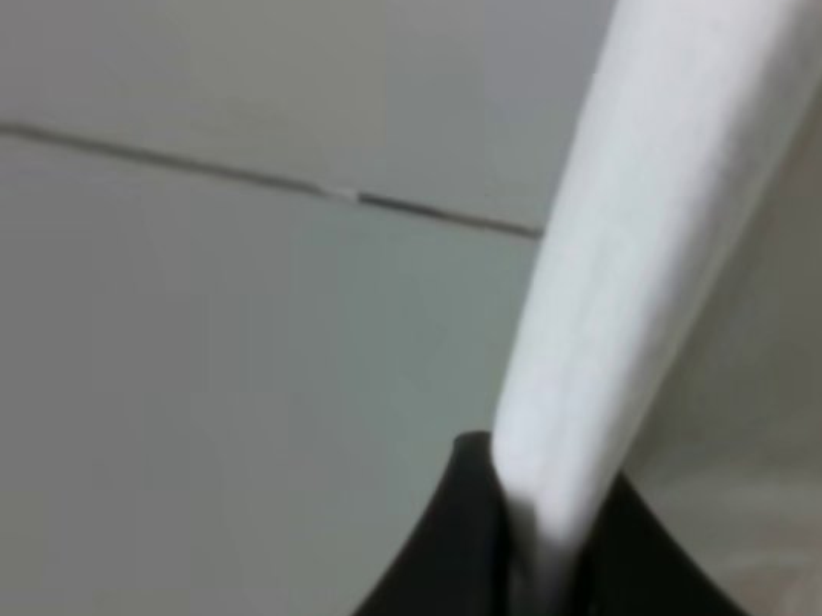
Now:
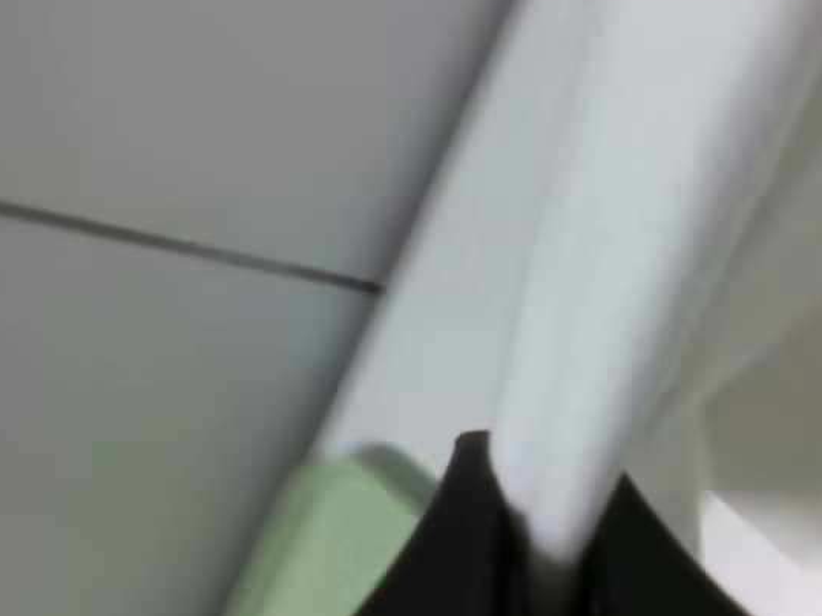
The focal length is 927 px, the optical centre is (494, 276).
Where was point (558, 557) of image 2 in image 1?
moved
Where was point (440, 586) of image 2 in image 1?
on the gripper
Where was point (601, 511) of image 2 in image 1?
on the gripper
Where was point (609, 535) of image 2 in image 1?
on the gripper
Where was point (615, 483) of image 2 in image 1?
on the gripper
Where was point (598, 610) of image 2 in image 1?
on the gripper
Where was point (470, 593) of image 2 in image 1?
on the gripper
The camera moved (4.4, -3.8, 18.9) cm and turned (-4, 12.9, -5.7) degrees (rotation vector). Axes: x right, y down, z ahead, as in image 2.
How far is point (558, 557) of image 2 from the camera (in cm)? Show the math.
In image 1: it moved, so can't triangulate
Estimated depth ≈ 9.6 cm
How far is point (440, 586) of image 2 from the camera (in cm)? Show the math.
In image 1: it moves with the camera, so can't triangulate
Estimated depth ≈ 8.6 cm
